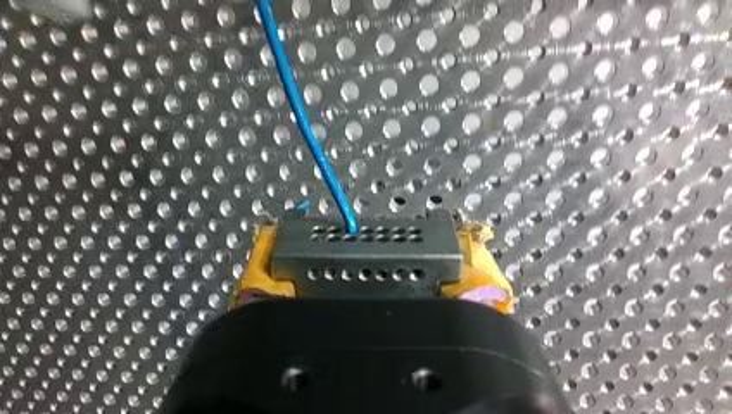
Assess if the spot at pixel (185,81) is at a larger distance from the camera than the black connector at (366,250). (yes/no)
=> yes
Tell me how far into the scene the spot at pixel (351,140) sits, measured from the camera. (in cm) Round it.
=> approximately 27 cm
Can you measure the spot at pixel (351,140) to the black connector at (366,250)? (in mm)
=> approximately 157 mm
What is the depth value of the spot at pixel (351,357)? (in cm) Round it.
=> approximately 8 cm
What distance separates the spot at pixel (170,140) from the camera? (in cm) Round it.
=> approximately 29 cm
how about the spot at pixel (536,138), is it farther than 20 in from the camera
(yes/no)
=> no
